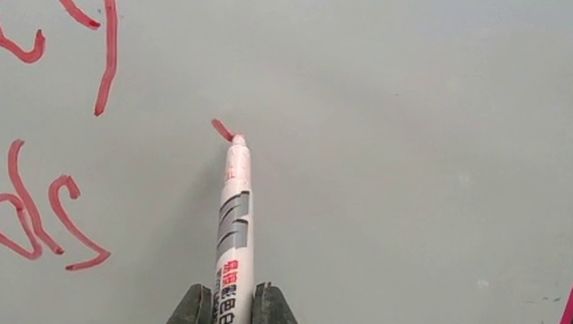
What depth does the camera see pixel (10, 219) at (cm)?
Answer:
20.5 centimetres
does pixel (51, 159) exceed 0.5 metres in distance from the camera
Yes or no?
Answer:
no
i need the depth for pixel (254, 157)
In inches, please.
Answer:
8.5 inches
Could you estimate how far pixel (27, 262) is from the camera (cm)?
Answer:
21.5 centimetres
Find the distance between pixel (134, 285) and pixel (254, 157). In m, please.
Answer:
0.073 metres
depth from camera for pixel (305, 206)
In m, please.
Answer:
0.230 metres
